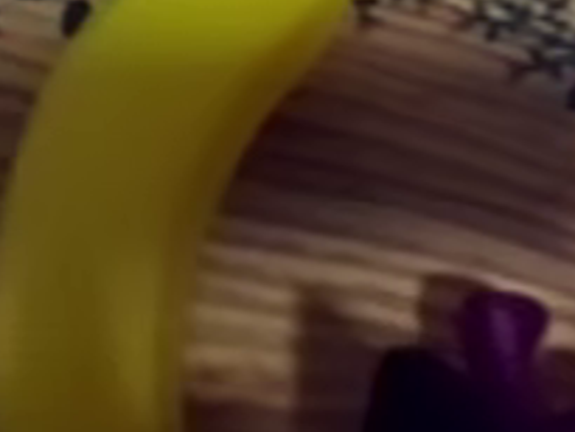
The photo places the yellow banana at (127, 281) at a depth of 0.16 metres.
The spot at (284, 228) is at a depth of 0.19 metres.
As far as I can tell, the spot at (141, 155) is 0.17 metres from the camera.
From where the picture was taken, the spot at (178, 18) is about 0.17 metres away.
Between the spot at (37, 307) and the spot at (307, 158), the greater distance from the camera belongs to the spot at (307, 158).
